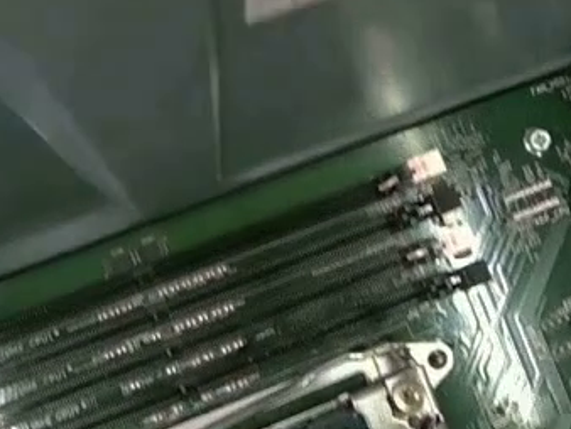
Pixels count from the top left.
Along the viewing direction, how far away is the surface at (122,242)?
179 mm
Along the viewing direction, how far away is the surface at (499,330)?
186 mm
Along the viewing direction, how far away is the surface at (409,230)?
182 mm
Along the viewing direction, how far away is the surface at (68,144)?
102 mm
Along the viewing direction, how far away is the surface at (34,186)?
120 mm
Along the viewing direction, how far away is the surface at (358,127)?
176 mm
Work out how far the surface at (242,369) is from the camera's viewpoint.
176 mm
